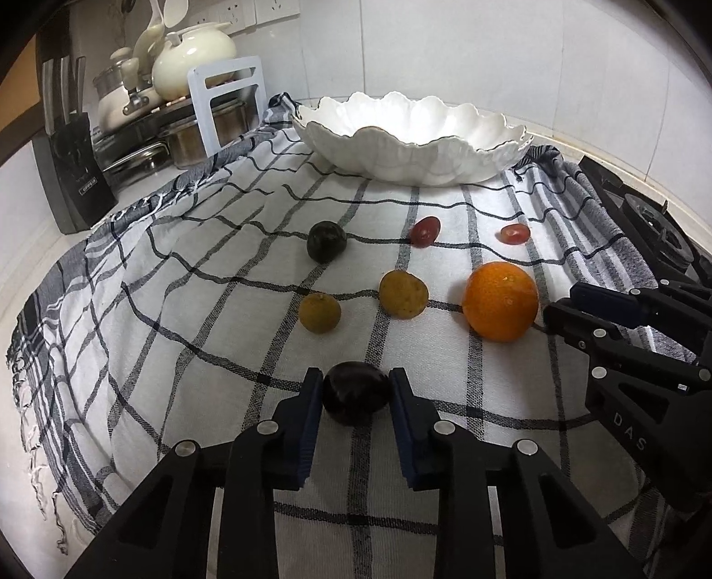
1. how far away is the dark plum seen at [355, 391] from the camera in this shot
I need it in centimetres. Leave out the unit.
10.2
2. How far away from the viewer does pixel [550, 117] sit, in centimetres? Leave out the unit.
32.4
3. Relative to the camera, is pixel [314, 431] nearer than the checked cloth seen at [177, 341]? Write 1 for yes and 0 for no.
1
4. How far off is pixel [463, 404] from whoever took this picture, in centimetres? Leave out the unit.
11.9
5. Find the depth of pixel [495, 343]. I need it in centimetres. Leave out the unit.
14.2
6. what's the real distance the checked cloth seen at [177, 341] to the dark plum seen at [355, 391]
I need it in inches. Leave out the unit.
4.8
